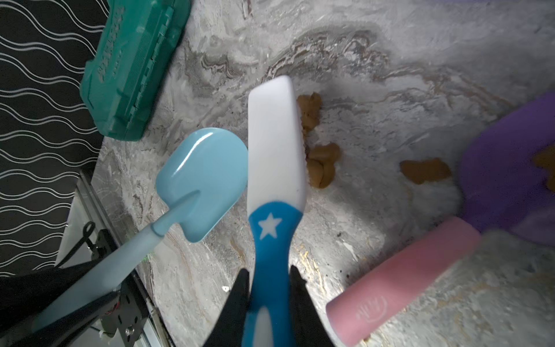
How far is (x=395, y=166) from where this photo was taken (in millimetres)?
146

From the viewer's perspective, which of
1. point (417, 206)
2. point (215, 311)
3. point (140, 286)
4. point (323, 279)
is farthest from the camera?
point (140, 286)

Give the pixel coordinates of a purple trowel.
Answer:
[504, 168]

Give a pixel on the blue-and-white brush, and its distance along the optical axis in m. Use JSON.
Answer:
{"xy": [275, 168], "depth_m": 0.107}

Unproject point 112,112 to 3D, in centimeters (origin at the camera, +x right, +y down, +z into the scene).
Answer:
(-23.9, -8.2, 29.6)

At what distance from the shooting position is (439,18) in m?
0.14

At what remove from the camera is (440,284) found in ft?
0.42

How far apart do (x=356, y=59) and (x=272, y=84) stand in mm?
88

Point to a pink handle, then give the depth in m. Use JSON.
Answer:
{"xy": [402, 279], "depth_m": 0.119}

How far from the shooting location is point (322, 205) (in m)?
0.17

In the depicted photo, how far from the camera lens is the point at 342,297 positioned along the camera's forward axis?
13.3 centimetres

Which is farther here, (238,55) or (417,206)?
(238,55)

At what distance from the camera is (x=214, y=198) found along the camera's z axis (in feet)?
0.55

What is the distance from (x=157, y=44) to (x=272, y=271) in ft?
1.09

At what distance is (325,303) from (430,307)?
0.07 m

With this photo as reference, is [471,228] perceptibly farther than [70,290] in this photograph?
No

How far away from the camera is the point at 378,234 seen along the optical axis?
14.9cm

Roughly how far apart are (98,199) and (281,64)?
472 millimetres

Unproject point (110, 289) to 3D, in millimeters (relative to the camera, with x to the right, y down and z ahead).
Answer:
(-124, 88, 152)

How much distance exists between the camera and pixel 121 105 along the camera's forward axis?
0.30 metres
